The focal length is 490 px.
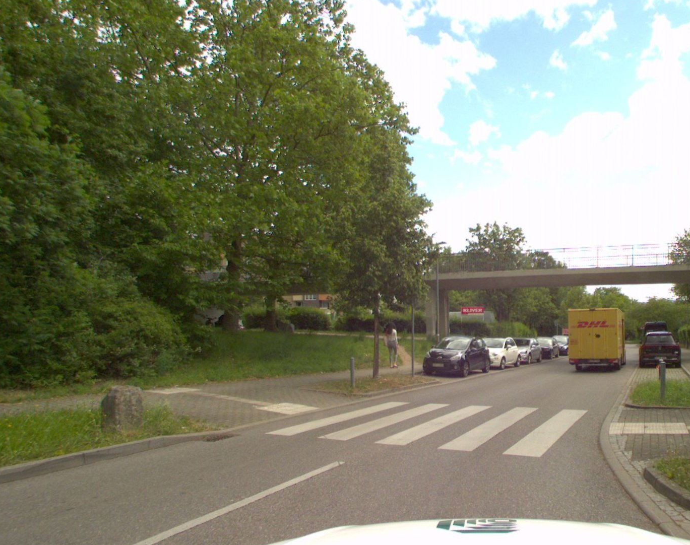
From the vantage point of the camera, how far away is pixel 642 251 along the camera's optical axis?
25043 millimetres

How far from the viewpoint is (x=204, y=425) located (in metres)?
8.39

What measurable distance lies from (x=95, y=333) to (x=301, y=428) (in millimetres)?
6728

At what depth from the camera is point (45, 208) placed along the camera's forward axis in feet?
39.4

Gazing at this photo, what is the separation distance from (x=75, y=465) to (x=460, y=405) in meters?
6.42

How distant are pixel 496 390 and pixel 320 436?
22.9 ft

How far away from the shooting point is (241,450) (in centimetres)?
667

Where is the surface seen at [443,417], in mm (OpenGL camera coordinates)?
(1764, -2550, -8407)

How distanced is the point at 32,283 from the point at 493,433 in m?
11.7

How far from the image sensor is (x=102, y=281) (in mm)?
13068

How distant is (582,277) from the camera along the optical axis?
2706 centimetres

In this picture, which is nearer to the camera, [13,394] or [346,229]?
[13,394]

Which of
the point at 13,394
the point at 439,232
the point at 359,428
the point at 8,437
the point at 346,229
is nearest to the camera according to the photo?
the point at 8,437

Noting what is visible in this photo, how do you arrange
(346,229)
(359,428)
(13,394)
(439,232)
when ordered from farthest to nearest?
1. (439,232)
2. (346,229)
3. (13,394)
4. (359,428)

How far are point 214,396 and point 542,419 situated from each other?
6902 mm

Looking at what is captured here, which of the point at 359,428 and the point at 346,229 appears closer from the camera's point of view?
the point at 359,428

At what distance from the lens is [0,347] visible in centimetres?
1170

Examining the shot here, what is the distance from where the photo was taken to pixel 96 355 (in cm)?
1263

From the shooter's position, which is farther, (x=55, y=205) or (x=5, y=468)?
(x=55, y=205)

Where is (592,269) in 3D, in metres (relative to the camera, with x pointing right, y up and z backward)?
(14.41, 0.40, -26.20)

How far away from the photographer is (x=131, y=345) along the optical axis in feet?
43.5

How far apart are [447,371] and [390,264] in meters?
5.38

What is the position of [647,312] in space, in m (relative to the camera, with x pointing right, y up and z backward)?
(36.83, -4.31, -52.77)
